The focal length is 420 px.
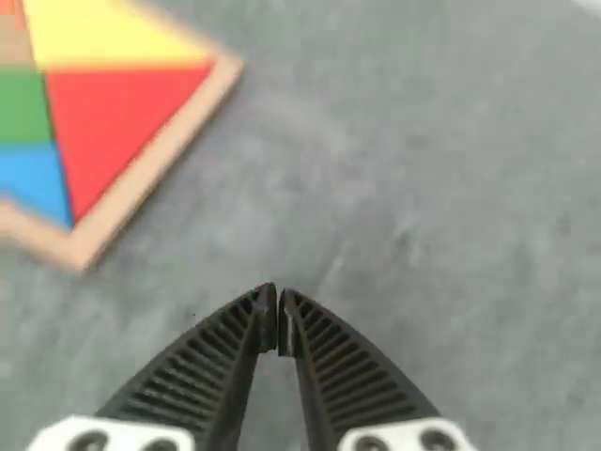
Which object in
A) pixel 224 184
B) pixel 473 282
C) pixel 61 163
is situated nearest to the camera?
pixel 61 163

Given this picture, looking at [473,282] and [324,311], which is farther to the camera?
[473,282]

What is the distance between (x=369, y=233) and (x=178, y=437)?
0.440 ft

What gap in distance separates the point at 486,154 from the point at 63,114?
20.5 cm

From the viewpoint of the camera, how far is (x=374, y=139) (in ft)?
0.702

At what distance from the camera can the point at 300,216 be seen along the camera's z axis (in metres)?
0.184

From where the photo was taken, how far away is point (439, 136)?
229mm

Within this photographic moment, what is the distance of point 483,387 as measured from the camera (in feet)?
0.594

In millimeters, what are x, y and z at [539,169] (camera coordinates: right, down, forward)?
(132, -32, 244)

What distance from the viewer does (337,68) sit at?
0.740 ft

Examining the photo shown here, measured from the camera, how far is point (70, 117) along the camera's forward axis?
157 mm

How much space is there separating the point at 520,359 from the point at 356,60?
0.171 metres

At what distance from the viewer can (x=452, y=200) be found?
0.704 feet

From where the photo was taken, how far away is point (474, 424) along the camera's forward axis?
174mm

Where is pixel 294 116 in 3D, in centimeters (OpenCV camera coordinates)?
(-0.7, -5.3, 20.4)

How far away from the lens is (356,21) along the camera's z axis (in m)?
0.245

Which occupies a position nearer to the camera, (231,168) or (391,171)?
(231,168)

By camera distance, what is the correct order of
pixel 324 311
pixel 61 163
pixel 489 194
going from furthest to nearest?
pixel 489 194
pixel 61 163
pixel 324 311

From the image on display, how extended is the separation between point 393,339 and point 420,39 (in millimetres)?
180

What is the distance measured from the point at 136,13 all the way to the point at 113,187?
8.5cm

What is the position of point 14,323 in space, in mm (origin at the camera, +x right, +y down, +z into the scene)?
(-95, 31, 136)

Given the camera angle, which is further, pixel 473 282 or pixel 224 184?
pixel 473 282

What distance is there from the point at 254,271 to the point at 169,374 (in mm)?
82
